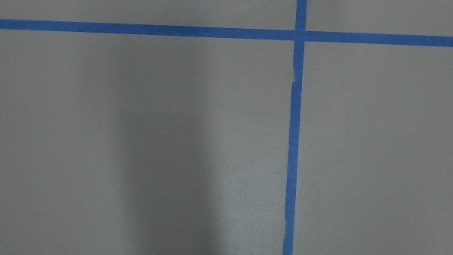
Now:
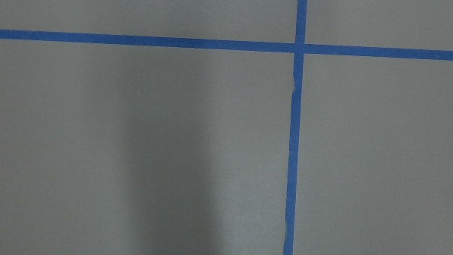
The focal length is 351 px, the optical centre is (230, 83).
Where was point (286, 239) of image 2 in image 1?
[286, 237]
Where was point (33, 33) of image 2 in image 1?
[20, 21]
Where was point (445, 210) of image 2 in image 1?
out of view
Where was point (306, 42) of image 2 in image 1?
[306, 29]
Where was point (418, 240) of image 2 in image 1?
[426, 239]
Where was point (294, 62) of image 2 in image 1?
[294, 50]
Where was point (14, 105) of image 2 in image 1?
[1, 98]
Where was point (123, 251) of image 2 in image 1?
[115, 249]
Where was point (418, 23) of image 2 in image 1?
[427, 9]
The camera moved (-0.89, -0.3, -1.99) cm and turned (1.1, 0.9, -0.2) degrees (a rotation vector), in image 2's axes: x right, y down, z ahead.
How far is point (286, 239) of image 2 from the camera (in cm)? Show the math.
Same point in image 1: (286, 237)
Lens distortion: small
With the camera's turn undone = (286, 237) rotated by (-1.1, -0.9, 0.2) degrees = (280, 245)
Shift in x = 280 - 286 = -6 px, too small to triangulate
Depth: about 36.8 cm
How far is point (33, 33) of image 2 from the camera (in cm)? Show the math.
Same point in image 1: (20, 21)
Lens distortion: small
With the camera's turn undone = (20, 21) rotated by (-1.1, -0.9, 0.2) degrees = (13, 27)
Shift in x = 13 - 33 = -20 px
Pixels from centre = 13 - 230 = -217 px
Depth = (focal length * move right - pixels from centre * move ahead) / shift = (351 * (-0.89) - (-217) * (-1.99)) / (-20) = (-312.39 - 431.83) / (-20) = -744.22 / (-20) = 37.2 cm
